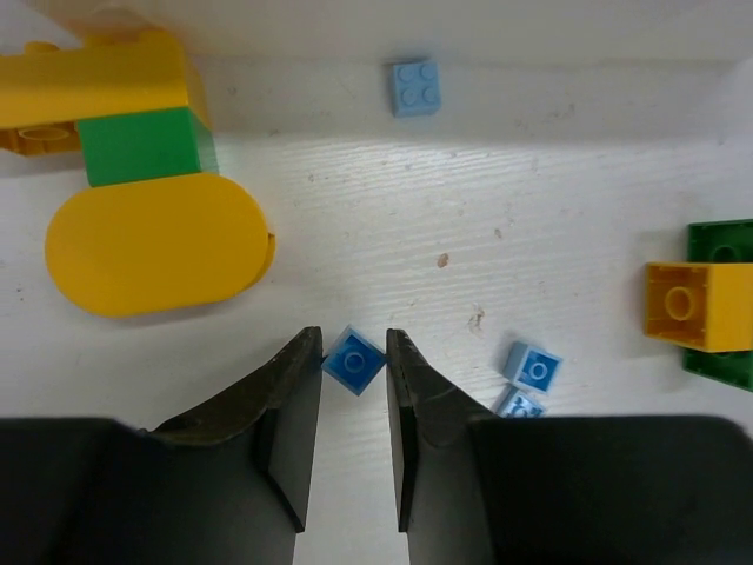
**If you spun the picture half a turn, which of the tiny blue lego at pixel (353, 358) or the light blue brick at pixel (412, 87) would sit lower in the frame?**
the light blue brick

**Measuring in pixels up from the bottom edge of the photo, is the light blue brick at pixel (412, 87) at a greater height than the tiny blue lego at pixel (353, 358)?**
yes

